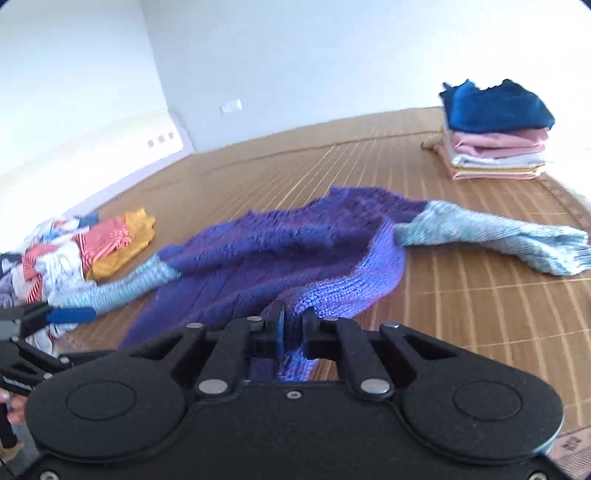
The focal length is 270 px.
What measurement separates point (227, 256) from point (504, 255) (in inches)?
12.48

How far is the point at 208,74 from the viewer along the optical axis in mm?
1755

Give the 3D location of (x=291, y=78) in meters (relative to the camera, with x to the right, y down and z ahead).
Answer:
(-0.016, -1.099, 1.622)

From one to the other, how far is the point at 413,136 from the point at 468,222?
594 millimetres

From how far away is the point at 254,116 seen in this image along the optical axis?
1.85 metres

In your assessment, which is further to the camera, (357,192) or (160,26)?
(160,26)

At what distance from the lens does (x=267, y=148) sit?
3.668 ft

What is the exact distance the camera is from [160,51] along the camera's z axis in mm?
1724

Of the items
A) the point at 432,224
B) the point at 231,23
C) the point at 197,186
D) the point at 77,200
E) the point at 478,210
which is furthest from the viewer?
the point at 231,23

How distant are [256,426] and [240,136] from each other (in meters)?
2.15

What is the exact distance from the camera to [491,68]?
1113 mm

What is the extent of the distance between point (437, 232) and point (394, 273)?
73 mm

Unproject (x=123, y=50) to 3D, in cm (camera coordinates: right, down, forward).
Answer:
(-138.5, -156.1, 149.5)

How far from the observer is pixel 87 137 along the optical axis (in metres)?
1.32

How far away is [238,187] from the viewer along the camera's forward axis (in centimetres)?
69.3

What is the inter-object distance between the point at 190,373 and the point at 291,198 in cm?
45.7

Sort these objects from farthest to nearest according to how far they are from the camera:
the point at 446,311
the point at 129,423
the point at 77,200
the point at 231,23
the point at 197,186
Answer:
the point at 231,23, the point at 77,200, the point at 197,186, the point at 446,311, the point at 129,423

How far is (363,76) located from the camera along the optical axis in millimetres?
1471

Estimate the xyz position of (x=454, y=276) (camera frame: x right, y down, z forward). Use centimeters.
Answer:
(15.2, 3.3, 22.7)

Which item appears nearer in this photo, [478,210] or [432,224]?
[432,224]

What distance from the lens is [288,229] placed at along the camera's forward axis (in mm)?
315

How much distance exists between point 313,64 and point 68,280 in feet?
5.78

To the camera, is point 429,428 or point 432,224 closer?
point 429,428
